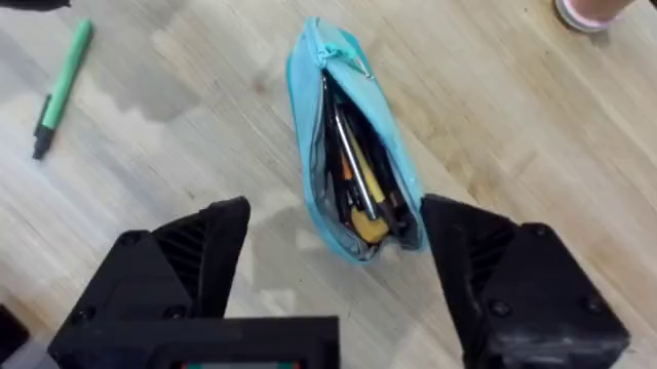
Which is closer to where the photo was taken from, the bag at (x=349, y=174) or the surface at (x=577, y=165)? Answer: The bag at (x=349, y=174).
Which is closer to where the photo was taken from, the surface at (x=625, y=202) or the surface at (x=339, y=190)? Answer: The surface at (x=339, y=190).
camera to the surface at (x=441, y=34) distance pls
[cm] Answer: 40.9 cm.
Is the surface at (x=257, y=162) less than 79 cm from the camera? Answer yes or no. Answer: Yes.
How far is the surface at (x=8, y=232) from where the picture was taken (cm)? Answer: 36.2 cm.
